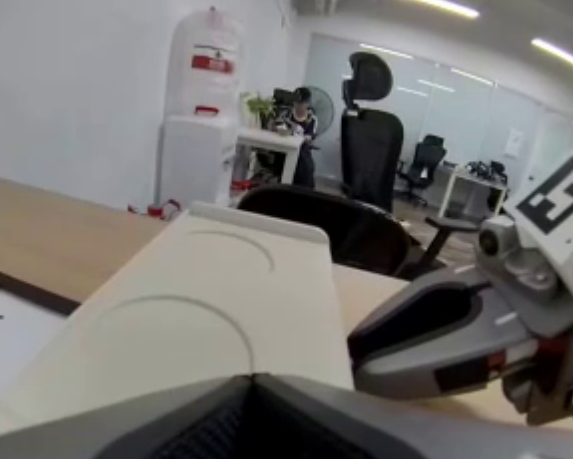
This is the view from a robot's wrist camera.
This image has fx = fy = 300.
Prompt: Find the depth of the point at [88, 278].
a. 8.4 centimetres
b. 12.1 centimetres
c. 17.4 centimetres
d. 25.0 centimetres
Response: d.

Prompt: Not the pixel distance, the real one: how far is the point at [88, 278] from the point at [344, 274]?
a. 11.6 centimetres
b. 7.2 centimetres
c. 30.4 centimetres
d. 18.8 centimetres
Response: c.

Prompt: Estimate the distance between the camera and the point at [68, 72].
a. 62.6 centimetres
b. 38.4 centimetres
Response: a.

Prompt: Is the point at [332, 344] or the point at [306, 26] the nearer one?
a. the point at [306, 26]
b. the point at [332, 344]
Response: b.

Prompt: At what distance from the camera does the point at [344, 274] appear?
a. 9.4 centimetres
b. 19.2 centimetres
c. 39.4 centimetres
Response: c.

